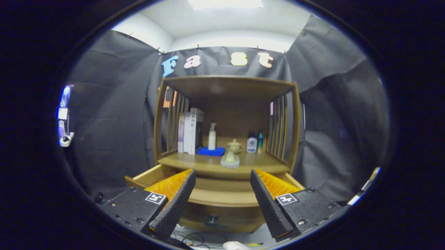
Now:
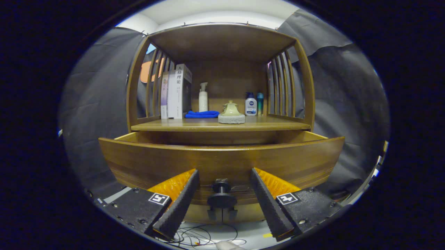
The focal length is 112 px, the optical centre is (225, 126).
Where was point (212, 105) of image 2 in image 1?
[220, 142]
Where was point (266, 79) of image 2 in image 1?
[267, 119]
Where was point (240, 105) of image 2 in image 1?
[242, 144]
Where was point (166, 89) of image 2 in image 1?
[182, 128]
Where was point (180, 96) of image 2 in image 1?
[194, 136]
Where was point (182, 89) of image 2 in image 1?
[195, 131]
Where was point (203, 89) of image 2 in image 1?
[212, 129]
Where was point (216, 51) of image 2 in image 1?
[224, 95]
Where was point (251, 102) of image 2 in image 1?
[251, 142]
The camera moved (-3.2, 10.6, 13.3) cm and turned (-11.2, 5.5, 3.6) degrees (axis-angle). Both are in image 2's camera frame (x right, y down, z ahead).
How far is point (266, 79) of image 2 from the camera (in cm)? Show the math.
Same point in image 1: (267, 119)
Lens distortion: too large to triangulate
Estimated depth ≈ 56.0 cm
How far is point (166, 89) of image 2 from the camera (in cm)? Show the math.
Same point in image 1: (182, 128)
Lens distortion: too large to triangulate
Estimated depth ≈ 40.4 cm
